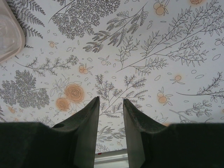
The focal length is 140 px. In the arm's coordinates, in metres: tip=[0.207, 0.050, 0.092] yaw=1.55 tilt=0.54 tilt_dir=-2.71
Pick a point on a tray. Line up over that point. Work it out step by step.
Tray: at (8, 31)
Spot straight below the gripper: (124, 76)
Offset right in the picture ≈ -0.194 m
Offset up in the picture ≈ 0.068 m
Picture right, in the arm's axes = (cos(yaw), sin(yaw)) = (cos(1.55), sin(1.55)) = (0.021, 1.000)
Picture up, in the arm's axes = (-sin(yaw), cos(yaw)) = (-1.000, 0.021)
Move = offset right * picture right + offset up * picture up = -0.194 * (0.021, 1.000) + 0.068 * (-1.000, 0.021) = (-0.072, -0.193) m
Target = tip + move = (0.207, 0.050) + (-0.072, -0.193) = (0.135, -0.143) m
Length of the move = sqrt((-0.072)^2 + (-0.193)^2) = 0.206 m
Lined up before the move (within 0.02 m)? 0.206 >= 0.02, so no
